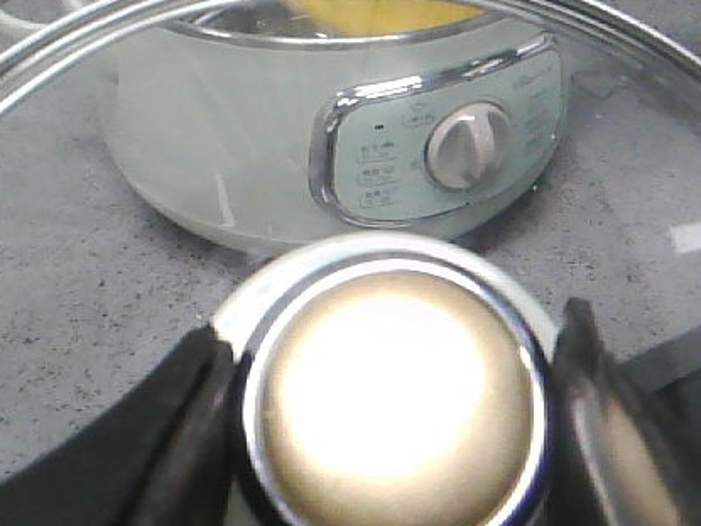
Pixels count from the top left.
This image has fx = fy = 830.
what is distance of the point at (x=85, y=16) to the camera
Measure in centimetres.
20.0 centimetres
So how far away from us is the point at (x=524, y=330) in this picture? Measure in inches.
4.4 inches
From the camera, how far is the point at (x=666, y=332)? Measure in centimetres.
38.0 centimetres
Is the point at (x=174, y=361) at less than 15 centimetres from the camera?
yes
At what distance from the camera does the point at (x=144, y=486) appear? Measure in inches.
3.3 inches
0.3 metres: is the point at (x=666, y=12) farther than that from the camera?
yes
